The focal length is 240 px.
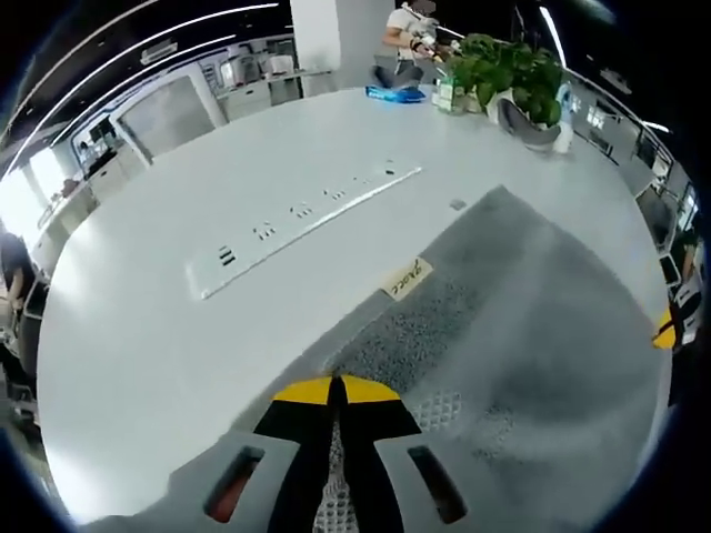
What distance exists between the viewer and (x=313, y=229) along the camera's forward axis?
0.681 feet

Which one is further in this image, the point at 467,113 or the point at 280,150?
the point at 467,113

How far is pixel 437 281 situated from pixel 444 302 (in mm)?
17

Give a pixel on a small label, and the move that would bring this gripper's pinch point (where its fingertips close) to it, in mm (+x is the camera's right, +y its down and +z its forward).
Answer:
(407,279), offset (46, -44, 41)

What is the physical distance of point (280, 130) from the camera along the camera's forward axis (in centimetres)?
40.8

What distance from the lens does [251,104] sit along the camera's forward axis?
5.920ft

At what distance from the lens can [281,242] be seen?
200 mm

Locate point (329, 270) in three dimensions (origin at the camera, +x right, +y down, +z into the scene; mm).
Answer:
(-13, 0, 177)

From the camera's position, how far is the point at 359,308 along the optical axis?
0.510 feet

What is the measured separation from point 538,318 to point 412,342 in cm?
10.6

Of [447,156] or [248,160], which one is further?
[248,160]

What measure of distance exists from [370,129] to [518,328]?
390 millimetres

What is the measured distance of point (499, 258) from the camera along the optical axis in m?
0.163

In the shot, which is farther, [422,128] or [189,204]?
[422,128]

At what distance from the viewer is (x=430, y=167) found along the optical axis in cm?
27.1

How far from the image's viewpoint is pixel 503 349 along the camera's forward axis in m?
0.116

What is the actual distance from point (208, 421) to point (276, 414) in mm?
86

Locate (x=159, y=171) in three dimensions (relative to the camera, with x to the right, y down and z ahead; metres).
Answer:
(-0.449, -0.236, 0.393)
